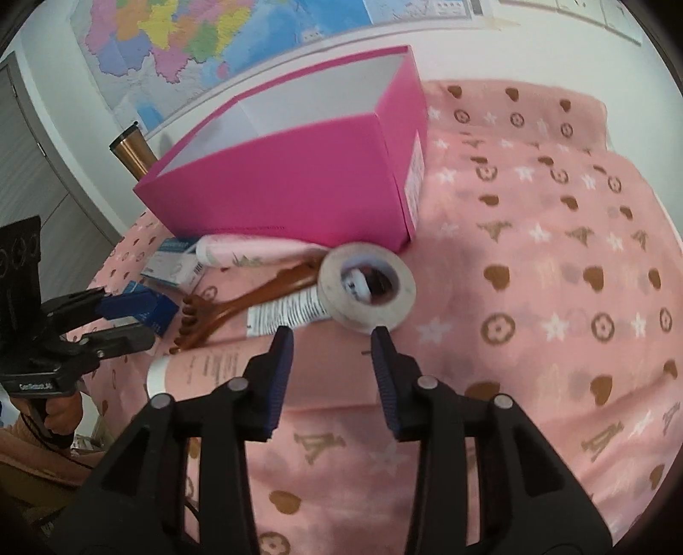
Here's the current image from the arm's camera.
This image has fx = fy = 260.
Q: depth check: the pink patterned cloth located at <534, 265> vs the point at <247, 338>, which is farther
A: Probably the point at <247, 338>.
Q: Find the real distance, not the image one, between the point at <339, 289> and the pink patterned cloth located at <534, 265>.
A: About 13.1 cm, straight-line.
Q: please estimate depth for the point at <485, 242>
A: Its depth is about 16.0 cm.
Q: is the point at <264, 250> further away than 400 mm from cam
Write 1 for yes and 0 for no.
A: 0
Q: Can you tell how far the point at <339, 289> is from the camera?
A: Maybe 14.5 cm.
